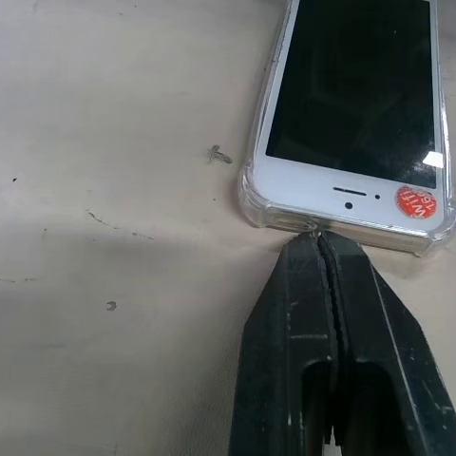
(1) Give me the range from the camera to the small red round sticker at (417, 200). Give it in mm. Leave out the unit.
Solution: 106
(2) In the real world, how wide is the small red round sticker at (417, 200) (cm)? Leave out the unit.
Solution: 1.2
